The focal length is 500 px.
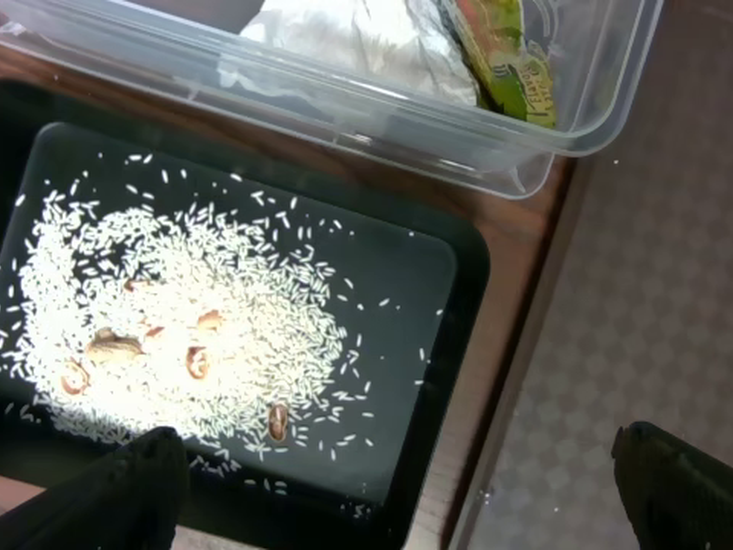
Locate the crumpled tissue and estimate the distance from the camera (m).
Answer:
(348, 46), 0.266 m

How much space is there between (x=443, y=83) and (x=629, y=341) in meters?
0.182

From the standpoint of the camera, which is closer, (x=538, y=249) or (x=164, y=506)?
(x=164, y=506)

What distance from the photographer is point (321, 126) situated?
281 millimetres

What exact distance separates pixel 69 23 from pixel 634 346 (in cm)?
35.3

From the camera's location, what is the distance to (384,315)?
0.285 meters

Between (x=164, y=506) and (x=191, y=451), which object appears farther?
(x=191, y=451)

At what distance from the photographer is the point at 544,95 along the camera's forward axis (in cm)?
22.0

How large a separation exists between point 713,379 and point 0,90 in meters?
0.416

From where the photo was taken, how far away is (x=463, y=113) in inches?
7.36

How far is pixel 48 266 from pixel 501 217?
259mm

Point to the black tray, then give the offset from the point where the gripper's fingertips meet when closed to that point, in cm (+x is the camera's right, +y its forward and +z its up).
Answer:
[463,298], offset (5.0, 18.4, 2.0)

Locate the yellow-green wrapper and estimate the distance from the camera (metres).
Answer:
(509, 54), 0.226 metres

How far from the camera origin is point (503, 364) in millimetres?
285

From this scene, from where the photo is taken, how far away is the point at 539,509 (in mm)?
284

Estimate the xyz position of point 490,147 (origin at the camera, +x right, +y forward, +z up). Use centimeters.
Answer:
(5.9, 23.1, 6.0)

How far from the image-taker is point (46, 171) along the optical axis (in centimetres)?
28.9

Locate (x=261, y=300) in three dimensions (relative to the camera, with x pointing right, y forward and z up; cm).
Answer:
(-5.9, 28.6, -1.4)

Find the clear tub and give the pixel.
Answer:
(578, 130)

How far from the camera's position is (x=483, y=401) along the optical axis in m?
0.285
